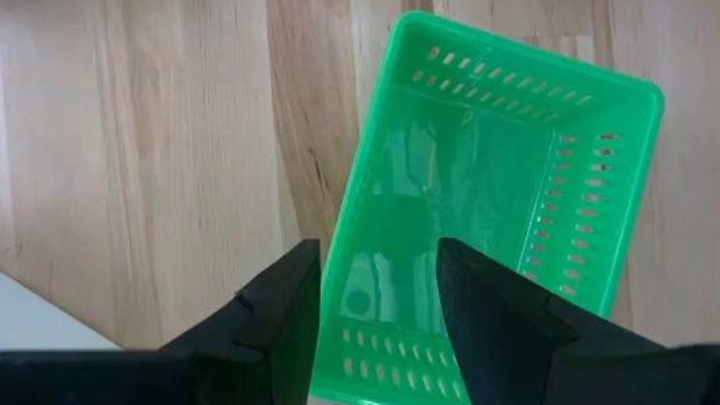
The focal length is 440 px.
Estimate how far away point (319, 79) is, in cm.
22.8
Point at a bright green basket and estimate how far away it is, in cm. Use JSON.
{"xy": [508, 142], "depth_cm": 22.9}
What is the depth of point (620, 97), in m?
0.182
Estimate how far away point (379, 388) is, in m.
0.177
